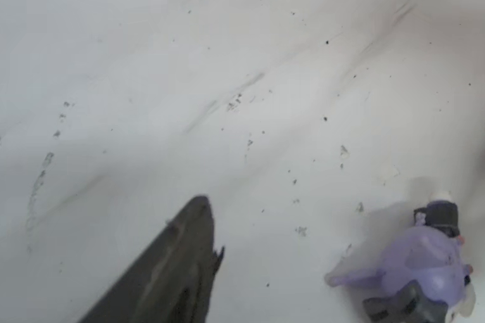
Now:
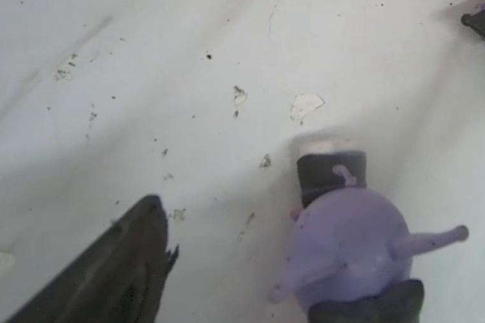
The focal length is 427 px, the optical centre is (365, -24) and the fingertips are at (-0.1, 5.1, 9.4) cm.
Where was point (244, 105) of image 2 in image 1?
[347, 161]
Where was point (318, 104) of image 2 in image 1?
[395, 173]
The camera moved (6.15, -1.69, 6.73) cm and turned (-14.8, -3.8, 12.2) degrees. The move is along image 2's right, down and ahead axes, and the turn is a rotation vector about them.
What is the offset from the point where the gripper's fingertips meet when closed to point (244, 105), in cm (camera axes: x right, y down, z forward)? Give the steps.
Same point in image 1: (347, 161)
Lens distortion: small
Without the rotation = (347, 161) rotated by (14.8, 3.8, -12.2) degrees = (401, 38)
Shift in x = 401 - 244 = 157 px
Pixels from centre = 401 - 365 = 36 px
Depth = (focal length * move right - pixels from centre * move ahead) / shift = (427 * 6.15 - 36 * 6.73) / 157 = (2626.05 - 242.28) / 157 = 2383.77 / 157 = 15.2 cm
Right of the camera ~ -4.3 cm
Down from the camera ~ 4.3 cm
Offset = (right, down, depth) - fingertips = (-4.3, 4.3, 15.2) - (-0.1, 5.1, 9.4) = (-4.2, -0.8, 5.8) cm
Between the fingers? no
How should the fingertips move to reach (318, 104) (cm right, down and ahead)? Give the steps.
Same point in image 1: (395, 173)
Lens distortion: small
Without the rotation = (395, 173) rotated by (14.8, 3.8, -12.2) degrees = (447, 40)
Shift in x = 447 - 318 = 129 px
Pixels from centre = 447 - 365 = 82 px
Depth = (focal length * move right - pixels from centre * move ahead) / shift = (427 * 6.15 - 82 * 6.73) / 129 = (2626.05 - 551.86) / 129 = 2074.19 / 129 = 16.1 cm
Right of the camera ~ -1.8 cm
Down from the camera ~ 4.5 cm
Offset = (right, down, depth) - fingertips = (-1.8, 4.5, 16.1) - (-0.1, 5.1, 9.4) = (-1.7, -0.6, 6.7) cm
Between the fingers? no
